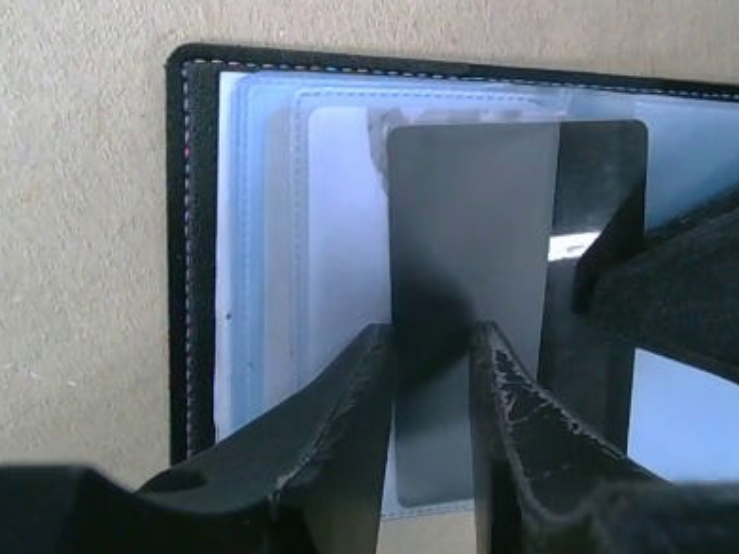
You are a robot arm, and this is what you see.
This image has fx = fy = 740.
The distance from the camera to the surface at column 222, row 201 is 14 cm.
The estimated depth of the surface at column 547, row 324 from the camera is 16 cm.
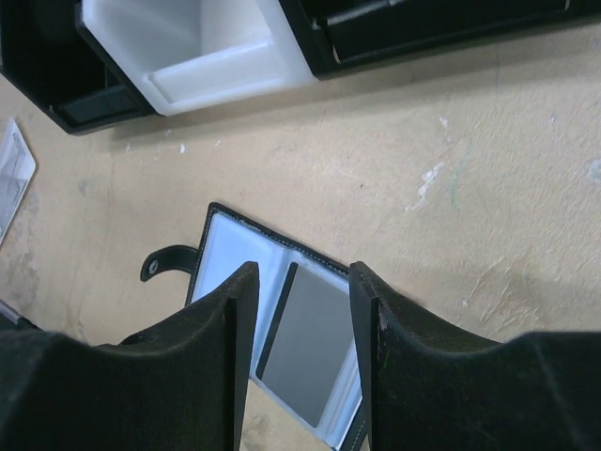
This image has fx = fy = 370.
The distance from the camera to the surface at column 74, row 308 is 38 cm.
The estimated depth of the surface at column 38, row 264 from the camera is 42 cm.
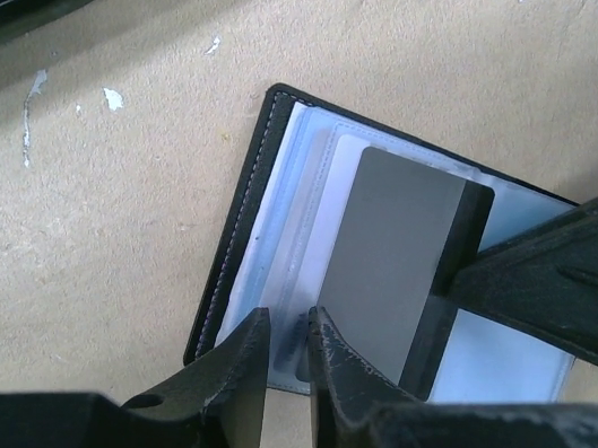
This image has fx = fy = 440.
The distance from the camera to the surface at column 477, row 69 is 17 cm.
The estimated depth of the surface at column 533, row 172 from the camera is 18 cm.
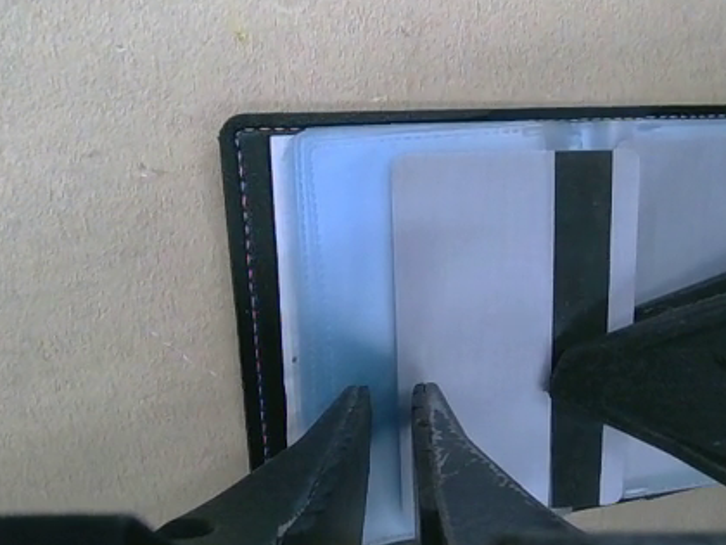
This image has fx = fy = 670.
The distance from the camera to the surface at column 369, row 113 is 15 cm.
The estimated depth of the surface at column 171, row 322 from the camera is 15 cm.
